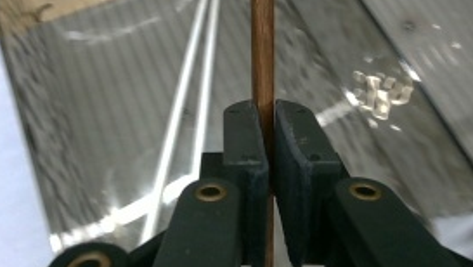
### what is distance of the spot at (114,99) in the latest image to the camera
0.259 m

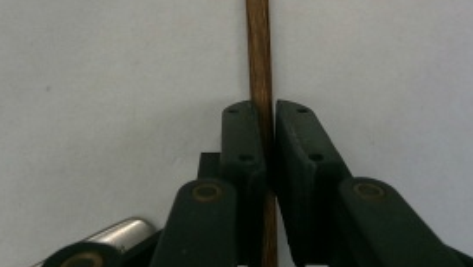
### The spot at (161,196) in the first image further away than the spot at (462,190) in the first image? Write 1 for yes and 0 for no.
1

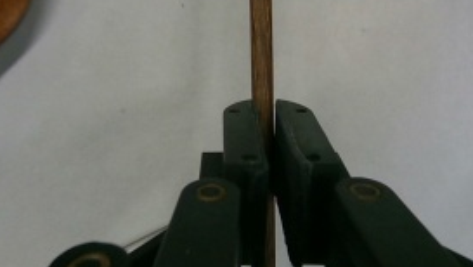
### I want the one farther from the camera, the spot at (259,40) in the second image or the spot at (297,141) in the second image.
The spot at (259,40) in the second image

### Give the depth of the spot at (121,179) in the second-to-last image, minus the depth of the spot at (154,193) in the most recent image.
-0.024 m

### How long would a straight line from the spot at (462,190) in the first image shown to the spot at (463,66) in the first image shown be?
0.129 m

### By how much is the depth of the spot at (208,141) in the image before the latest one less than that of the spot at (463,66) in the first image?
0.169 m

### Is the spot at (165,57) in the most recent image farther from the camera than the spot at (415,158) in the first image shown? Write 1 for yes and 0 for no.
0

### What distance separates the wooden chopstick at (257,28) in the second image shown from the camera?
0.107 m

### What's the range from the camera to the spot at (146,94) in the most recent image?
0.133 m

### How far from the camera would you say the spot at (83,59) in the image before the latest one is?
0.106 m

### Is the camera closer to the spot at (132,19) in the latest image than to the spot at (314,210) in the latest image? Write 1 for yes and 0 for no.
0

